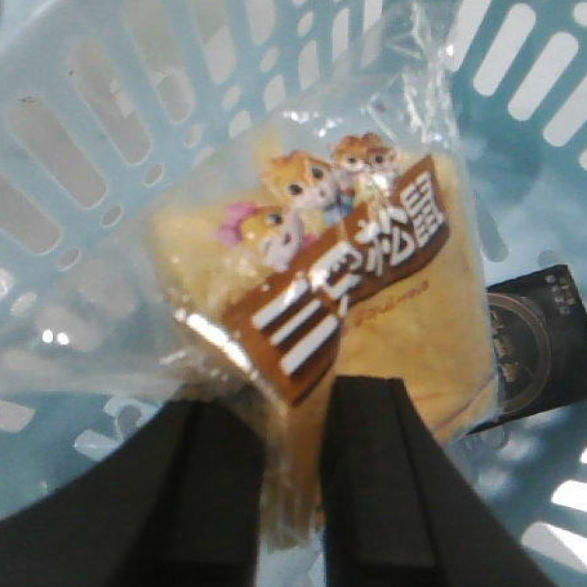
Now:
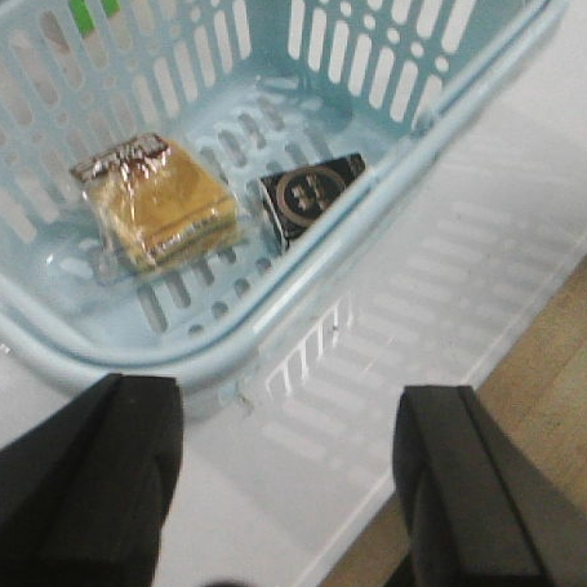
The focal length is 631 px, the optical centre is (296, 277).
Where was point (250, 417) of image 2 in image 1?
out of view
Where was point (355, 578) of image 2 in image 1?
hidden
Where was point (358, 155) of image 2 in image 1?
[564, 269]
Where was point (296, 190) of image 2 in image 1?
hidden
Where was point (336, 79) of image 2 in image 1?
[520, 114]
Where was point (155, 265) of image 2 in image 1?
hidden
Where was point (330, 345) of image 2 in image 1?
out of view
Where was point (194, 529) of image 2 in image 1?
out of view
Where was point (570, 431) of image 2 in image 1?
out of view
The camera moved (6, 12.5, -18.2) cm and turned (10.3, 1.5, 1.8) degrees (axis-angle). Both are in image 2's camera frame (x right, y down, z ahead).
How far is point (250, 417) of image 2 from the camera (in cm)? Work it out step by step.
Same point in image 1: out of view, so can't triangulate
Depth ≈ 39.2 cm
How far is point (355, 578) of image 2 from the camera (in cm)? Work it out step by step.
Same point in image 1: hidden, so can't triangulate
Depth ≈ 108.1 cm
